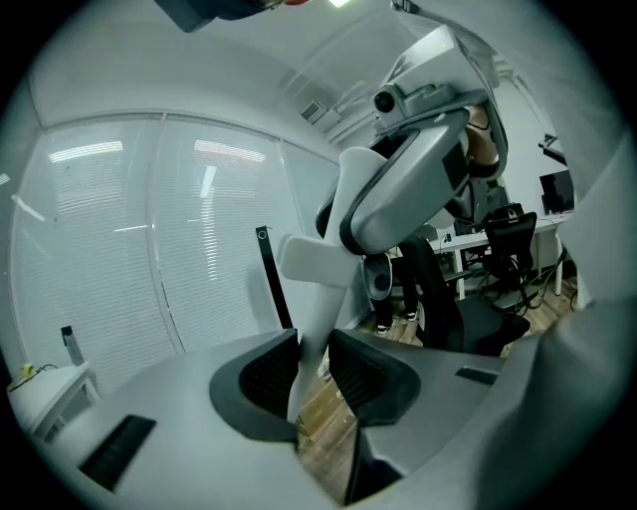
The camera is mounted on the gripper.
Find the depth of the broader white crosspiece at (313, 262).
7 cm
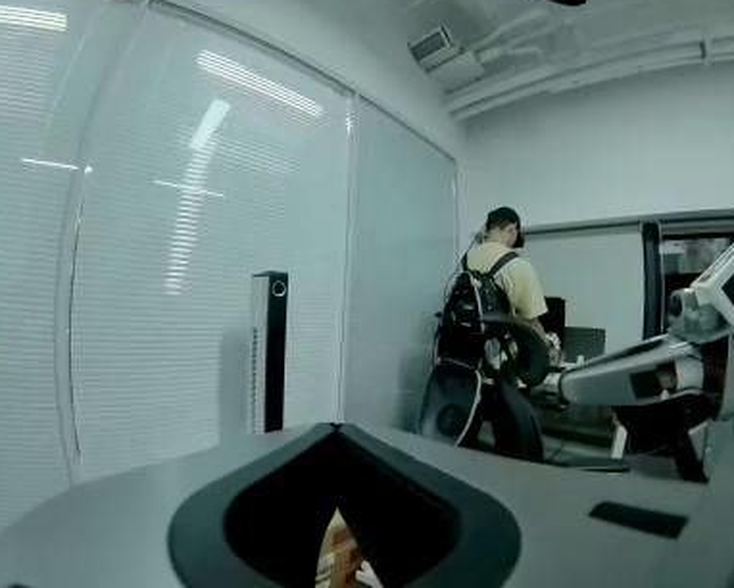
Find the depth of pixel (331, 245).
141 cm
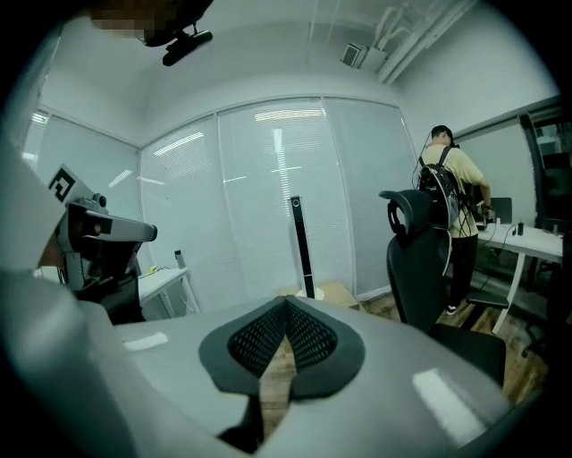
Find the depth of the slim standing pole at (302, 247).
98 cm
